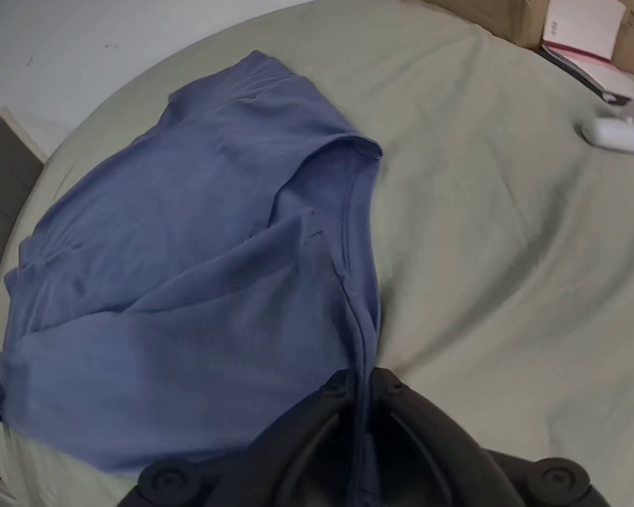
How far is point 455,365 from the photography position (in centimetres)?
10.9

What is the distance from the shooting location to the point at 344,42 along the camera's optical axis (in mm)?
309

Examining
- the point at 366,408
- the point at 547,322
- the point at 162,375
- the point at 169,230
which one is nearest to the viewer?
the point at 366,408

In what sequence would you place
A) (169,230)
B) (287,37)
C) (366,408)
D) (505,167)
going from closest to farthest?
(366,408) → (505,167) → (169,230) → (287,37)

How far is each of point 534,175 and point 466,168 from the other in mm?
54

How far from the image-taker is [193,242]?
0.17 meters

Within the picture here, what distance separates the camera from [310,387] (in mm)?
114

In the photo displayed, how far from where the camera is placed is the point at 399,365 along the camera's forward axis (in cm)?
11.7

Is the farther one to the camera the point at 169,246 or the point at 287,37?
the point at 287,37

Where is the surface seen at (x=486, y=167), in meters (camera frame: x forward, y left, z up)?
(0.155, -0.116, 0.062)

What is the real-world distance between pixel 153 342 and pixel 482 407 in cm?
17.5

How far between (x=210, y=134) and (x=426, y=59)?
0.822 ft

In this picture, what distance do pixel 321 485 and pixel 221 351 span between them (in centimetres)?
8.8

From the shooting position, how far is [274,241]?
14.6cm

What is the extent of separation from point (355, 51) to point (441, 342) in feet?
1.15

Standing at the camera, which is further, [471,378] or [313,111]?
[313,111]

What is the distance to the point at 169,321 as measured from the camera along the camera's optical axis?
0.449ft

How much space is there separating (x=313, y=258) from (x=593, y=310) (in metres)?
0.17

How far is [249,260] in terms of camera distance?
0.14m

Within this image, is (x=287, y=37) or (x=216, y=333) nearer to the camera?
(x=216, y=333)

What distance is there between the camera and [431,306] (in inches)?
4.93

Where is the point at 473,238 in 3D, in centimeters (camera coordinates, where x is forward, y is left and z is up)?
(13.5, -8.9, 0.9)

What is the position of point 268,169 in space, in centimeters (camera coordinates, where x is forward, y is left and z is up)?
(17.7, 3.4, 5.7)
